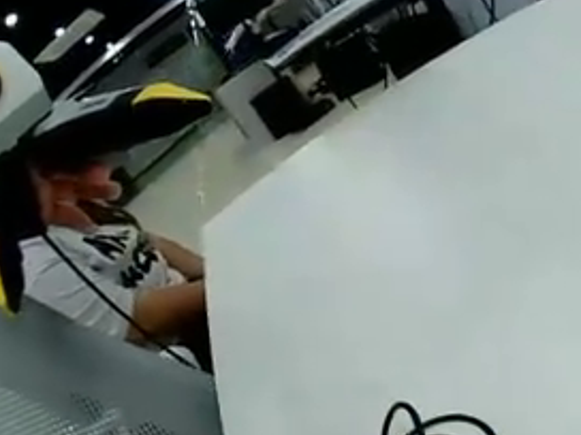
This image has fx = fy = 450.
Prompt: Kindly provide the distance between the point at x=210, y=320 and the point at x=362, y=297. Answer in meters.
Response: Around 0.150 meters.

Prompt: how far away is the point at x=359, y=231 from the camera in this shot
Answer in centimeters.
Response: It's roughly 30.9 centimeters from the lens.

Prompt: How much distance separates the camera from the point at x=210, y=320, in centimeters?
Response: It's about 34.9 centimeters away.

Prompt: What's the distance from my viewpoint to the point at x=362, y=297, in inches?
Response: Around 9.8 inches.

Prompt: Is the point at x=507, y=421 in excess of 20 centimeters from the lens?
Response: No

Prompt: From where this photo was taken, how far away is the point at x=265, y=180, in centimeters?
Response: Its depth is about 55.1 centimeters.

